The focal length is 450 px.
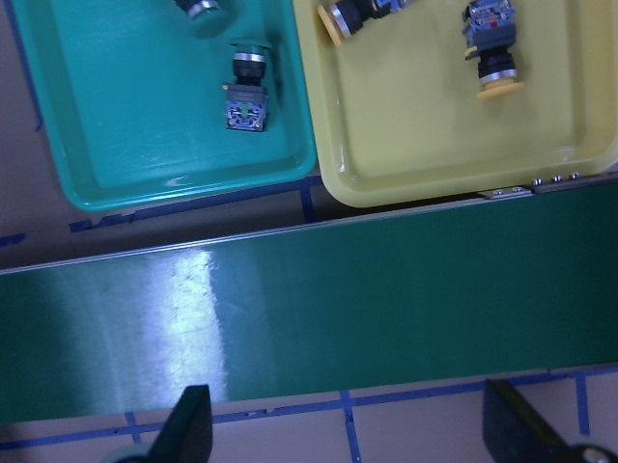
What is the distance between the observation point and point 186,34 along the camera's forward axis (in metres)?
0.414

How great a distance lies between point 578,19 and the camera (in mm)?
382

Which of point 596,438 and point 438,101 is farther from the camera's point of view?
point 596,438

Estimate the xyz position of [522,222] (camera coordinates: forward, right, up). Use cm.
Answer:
(35.2, 16.6, 0.7)

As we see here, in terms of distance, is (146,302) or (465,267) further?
(146,302)

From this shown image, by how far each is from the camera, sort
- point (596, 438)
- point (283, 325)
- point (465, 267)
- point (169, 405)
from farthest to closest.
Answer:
1. point (596, 438)
2. point (169, 405)
3. point (283, 325)
4. point (465, 267)

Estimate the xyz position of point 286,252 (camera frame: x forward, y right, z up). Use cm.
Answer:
(37.5, -2.1, -1.7)

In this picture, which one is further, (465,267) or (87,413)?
(87,413)

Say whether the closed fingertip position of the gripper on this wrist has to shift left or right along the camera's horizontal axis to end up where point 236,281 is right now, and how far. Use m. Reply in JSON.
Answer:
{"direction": "left", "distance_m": 0.076}

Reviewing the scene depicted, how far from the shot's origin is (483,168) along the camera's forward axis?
0.398 metres

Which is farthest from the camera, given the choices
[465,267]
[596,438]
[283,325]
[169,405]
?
[596,438]

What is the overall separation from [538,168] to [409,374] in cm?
20.8

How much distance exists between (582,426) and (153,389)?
431 mm

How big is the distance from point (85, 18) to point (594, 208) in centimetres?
47.1

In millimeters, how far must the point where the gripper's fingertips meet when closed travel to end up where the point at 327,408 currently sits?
346

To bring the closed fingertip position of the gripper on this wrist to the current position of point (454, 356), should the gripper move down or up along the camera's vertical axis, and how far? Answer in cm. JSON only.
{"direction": "down", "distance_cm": 4.8}

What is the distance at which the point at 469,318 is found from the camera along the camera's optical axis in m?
0.371

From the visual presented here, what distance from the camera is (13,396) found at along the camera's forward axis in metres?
0.428

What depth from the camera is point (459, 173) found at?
0.399 m

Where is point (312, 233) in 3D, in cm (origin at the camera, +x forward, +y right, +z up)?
(36.9, 0.1, -0.2)

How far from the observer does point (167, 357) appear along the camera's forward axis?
1.324ft

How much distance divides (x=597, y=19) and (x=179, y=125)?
14.93 inches

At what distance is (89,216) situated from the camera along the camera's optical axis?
46.1cm

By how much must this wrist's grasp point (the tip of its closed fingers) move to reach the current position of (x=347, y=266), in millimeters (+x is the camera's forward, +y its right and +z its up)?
(212, 18, 28)

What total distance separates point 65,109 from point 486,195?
0.391 meters

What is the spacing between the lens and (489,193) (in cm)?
37.2

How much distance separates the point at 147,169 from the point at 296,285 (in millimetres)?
195
